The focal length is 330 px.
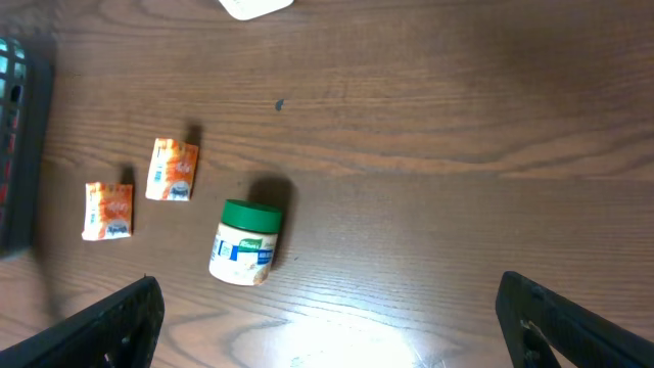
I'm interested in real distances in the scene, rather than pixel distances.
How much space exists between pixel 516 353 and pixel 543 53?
14.03 inches

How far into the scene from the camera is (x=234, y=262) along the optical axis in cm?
34.6

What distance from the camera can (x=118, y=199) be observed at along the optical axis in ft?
1.462

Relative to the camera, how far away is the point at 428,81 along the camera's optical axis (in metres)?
0.369

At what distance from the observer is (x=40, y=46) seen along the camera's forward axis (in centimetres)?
54.8

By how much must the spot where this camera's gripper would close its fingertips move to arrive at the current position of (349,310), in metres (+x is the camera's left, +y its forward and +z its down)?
(-0.030, 0.280, 0.110)

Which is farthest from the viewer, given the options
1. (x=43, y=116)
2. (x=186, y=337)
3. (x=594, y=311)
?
(x=43, y=116)

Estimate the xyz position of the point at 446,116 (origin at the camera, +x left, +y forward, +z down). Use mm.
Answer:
(-133, 361, -72)

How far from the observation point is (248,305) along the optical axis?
1.346ft

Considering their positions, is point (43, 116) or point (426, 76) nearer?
point (426, 76)

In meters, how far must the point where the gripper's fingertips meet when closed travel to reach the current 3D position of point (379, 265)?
0.287

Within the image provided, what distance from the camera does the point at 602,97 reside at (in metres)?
0.321

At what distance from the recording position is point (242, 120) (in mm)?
431

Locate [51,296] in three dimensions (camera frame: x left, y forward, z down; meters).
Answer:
(0.416, 0.502, 0.175)

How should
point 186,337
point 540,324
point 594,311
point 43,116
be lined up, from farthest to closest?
point 43,116 > point 186,337 > point 594,311 > point 540,324

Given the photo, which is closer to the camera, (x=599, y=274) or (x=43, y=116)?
(x=599, y=274)

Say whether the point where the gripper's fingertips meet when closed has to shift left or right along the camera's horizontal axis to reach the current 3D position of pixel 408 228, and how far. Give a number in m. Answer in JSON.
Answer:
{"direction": "right", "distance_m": 0.093}

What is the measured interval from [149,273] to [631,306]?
545mm

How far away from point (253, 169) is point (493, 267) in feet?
0.963

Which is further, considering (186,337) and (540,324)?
(186,337)

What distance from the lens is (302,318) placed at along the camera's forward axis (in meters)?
0.390

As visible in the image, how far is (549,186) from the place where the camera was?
0.328 m

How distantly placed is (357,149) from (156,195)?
0.246m

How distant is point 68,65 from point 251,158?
14.52 inches

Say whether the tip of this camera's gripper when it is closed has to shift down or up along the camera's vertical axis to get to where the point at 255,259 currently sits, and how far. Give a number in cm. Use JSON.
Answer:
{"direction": "down", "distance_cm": 4.7}

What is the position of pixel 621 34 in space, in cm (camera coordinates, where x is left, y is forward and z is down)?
(-29.0, 32.0, -14.4)

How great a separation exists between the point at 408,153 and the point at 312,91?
0.139 meters
